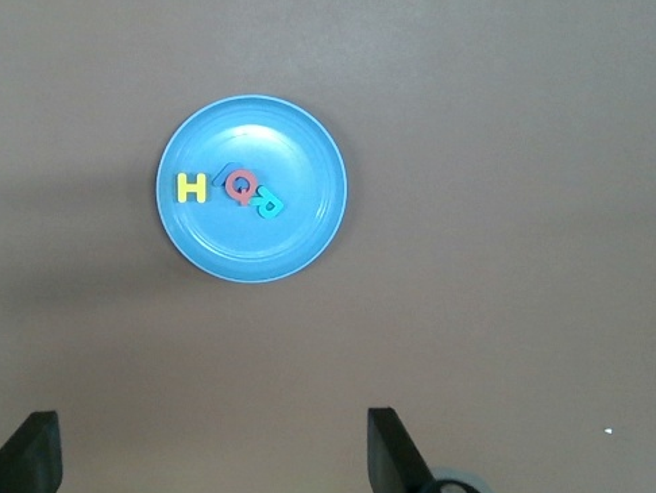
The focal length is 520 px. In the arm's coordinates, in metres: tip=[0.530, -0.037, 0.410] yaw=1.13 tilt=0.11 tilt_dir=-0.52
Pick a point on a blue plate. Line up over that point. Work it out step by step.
Blue plate: pixel (251, 176)
Where the gripper would land: (238, 198)
Error right in the picture ≈ 0.015 m
Error up in the picture ≈ 0.022 m
Picture right, in the arm's axes = (cos(yaw), sin(yaw)) = (cos(1.13), sin(1.13)) = (0.427, 0.904)
Picture up, in the arm's axes = (-sin(yaw), cos(yaw)) = (-0.904, 0.427)
Move = error right * picture right + error up * picture up = 0.015 * (0.427, 0.904) + 0.022 * (-0.904, 0.427) = (-0.013, 0.023) m
Target = tip + move = (0.530, -0.037) + (-0.013, 0.023) = (0.517, -0.014) m
Length of the move = sqrt((-0.013)^2 + 0.023^2) = 0.026 m
Lined up to begin with (within 0.02 m)? 0.026 >= 0.02, so no
